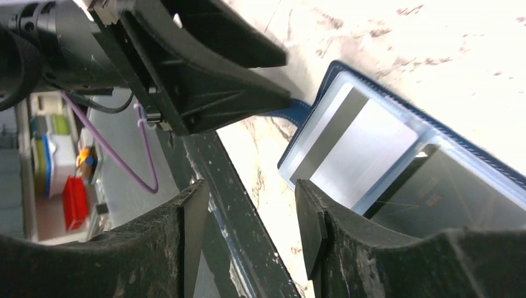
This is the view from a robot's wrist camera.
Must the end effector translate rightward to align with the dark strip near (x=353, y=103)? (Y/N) Y.
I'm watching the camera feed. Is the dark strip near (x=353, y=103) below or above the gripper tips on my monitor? Above.
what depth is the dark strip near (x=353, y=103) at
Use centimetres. ~17.0 cm.
